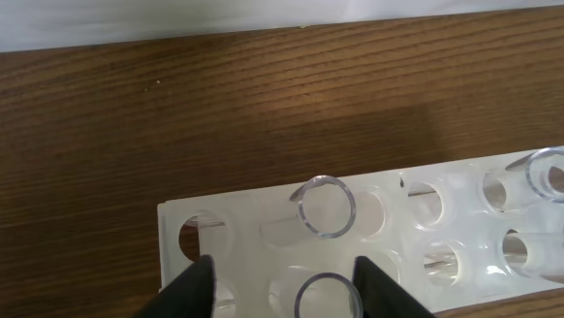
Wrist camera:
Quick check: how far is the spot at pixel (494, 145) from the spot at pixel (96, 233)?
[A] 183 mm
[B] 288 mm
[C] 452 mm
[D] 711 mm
[B]
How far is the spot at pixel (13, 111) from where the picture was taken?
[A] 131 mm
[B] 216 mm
[B]
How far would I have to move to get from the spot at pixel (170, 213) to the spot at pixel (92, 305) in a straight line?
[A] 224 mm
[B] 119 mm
[B]
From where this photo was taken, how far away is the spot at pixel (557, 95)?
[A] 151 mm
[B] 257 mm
[B]
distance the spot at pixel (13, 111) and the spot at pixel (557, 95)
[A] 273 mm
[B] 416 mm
[B]
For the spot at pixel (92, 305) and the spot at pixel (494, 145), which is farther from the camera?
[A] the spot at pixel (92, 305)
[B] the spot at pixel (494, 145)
[B]
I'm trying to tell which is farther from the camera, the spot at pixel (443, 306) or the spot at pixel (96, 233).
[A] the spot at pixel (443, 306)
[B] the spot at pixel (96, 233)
[B]
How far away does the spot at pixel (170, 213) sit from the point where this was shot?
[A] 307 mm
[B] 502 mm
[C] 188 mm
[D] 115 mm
[D]
